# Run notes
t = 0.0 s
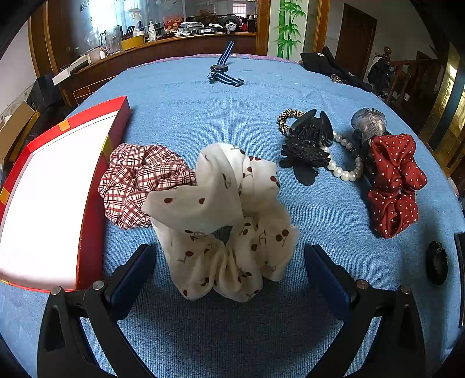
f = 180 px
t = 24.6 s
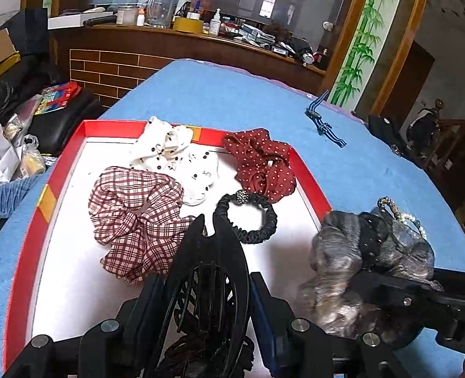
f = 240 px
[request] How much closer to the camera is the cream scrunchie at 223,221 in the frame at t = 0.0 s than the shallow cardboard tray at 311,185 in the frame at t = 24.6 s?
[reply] 19.8 centimeters
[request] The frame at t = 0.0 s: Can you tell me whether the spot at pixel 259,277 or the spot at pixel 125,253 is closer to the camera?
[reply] the spot at pixel 259,277
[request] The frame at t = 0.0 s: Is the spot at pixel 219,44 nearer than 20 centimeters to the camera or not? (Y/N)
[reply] N
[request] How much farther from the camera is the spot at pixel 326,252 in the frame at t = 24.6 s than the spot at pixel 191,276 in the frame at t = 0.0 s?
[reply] 4.1 centimeters
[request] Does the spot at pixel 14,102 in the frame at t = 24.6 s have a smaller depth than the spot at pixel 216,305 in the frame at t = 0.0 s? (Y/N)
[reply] N
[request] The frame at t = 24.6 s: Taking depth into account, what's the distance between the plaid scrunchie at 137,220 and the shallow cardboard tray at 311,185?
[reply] 20.1 centimeters
